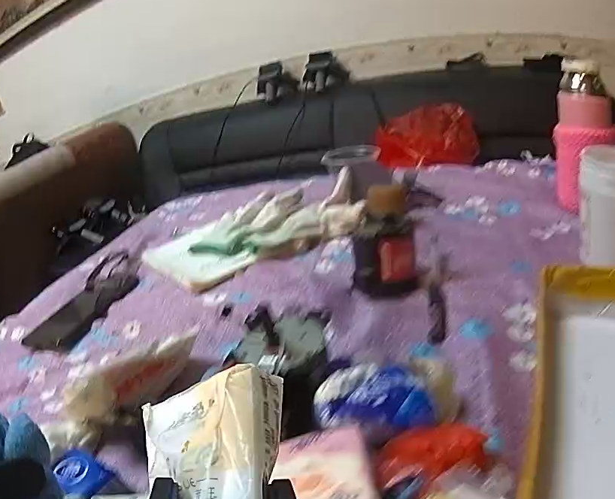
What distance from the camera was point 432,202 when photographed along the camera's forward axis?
604 mm

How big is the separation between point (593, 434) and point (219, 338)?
0.308 m

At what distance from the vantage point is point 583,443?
8.67 inches

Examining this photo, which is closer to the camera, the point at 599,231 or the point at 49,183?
the point at 599,231

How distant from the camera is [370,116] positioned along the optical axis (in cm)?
151.3

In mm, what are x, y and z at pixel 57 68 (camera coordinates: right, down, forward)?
(-1149, -985, 1945)

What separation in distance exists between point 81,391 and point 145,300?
23.1 centimetres

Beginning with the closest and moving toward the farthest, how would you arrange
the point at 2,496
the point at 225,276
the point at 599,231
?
the point at 2,496 < the point at 599,231 < the point at 225,276

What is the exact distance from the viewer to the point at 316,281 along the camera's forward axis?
17.58 inches

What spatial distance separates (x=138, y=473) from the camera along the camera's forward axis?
0.261 m

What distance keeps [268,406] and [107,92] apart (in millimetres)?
2202

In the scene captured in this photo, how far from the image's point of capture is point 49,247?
148.4cm

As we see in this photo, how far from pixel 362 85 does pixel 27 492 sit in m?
1.648

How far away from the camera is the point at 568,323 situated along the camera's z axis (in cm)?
32.3

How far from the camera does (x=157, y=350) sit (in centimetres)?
32.3

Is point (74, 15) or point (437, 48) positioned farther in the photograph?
point (74, 15)

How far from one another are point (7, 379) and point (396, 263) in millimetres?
405

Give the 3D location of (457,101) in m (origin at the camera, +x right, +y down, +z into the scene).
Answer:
(0.509, -0.516, 1.447)

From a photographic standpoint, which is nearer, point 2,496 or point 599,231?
point 2,496

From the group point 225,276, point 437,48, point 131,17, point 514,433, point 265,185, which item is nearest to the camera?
point 514,433

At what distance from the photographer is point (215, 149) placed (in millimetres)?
1695

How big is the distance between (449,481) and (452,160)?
1174 mm

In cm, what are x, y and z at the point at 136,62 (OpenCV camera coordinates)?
(-70.2, -88.2, 187.1)
